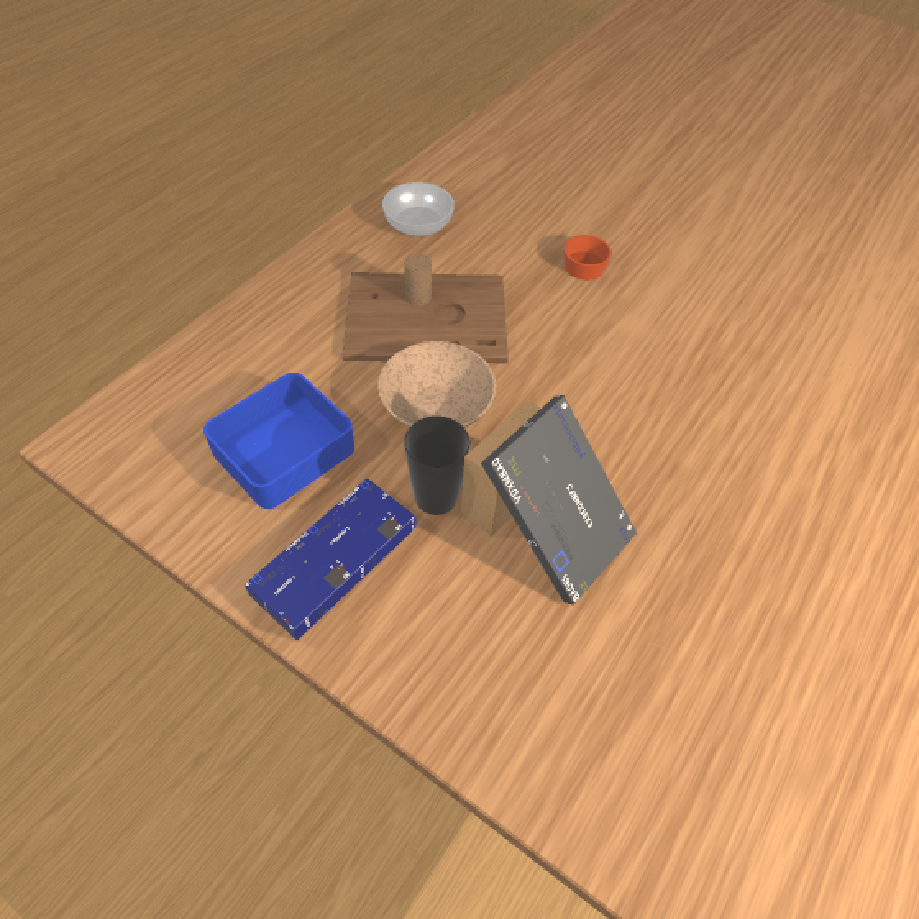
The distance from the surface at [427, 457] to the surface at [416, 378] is 12.8 cm.
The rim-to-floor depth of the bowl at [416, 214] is 2.7 cm.
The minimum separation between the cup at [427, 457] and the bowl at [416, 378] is 2.8 cm.
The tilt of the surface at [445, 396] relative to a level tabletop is 1°.
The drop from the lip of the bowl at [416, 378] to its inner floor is 3.5 cm.
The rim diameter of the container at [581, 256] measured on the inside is 5.5 cm.
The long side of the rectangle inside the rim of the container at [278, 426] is 11.3 cm.
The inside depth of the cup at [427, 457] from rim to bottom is 9.0 cm.
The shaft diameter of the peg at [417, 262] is 3.2 cm.
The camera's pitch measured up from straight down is 35°.
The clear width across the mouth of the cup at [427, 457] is 5.7 cm.
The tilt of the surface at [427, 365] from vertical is 46°.
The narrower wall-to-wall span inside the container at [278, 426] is 9.9 cm.
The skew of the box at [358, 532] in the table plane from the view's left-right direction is 49°.
